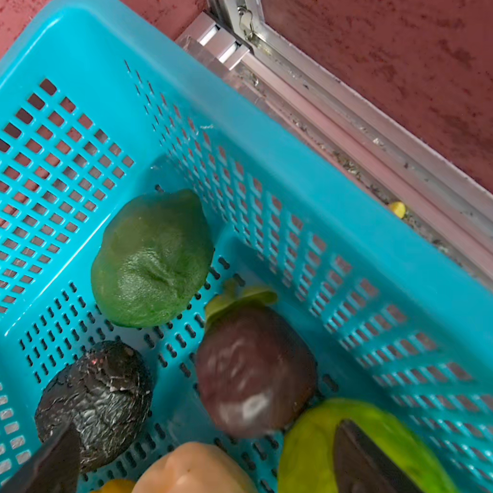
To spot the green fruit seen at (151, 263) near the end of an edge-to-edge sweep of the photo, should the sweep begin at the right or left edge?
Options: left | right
right
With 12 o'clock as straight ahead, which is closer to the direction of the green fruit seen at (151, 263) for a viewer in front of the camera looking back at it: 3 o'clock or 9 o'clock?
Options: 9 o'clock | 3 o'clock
3 o'clock
